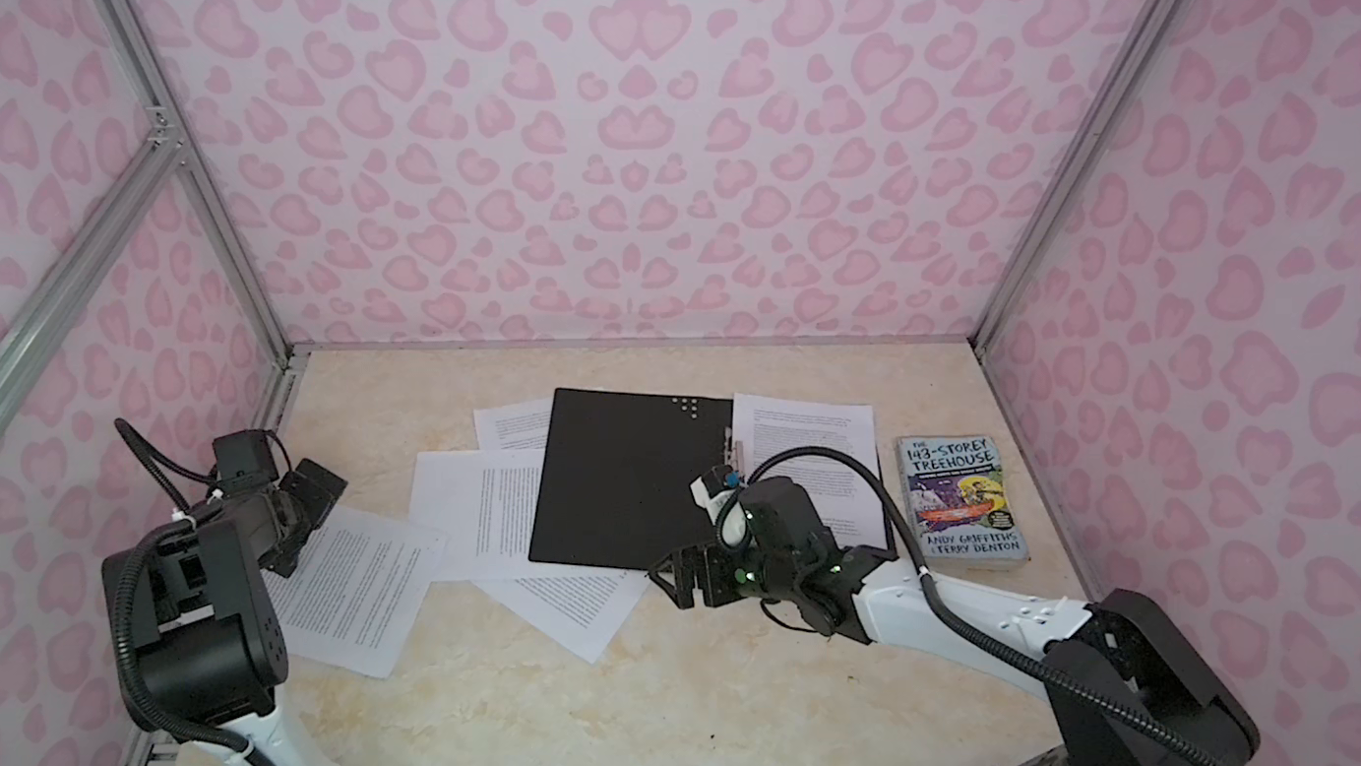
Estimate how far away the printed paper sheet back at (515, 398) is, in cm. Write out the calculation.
Edges: (479, 399), (551, 397)
Actual span ≈ 11.3 cm
Apparent span = √((551 − 479)² + (399 − 397)²) = 72 px
Focal length ≈ 740 px
Distance = focal length × actual span ÷ apparent span = 740 × 11.3 ÷ 72 = 116.1 cm
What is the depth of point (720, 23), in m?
0.889
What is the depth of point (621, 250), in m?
1.131
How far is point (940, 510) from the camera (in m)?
0.999
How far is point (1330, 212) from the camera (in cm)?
69.1
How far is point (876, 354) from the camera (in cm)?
122.1
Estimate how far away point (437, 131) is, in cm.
98.7
